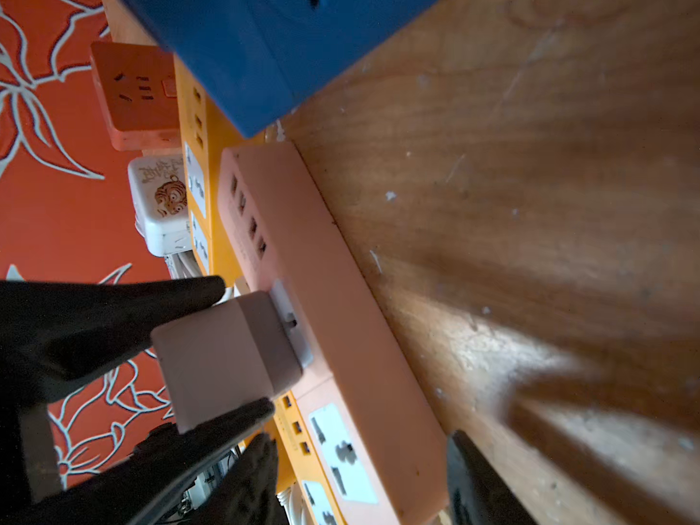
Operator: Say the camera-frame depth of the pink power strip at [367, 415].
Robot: ~110 millimetres
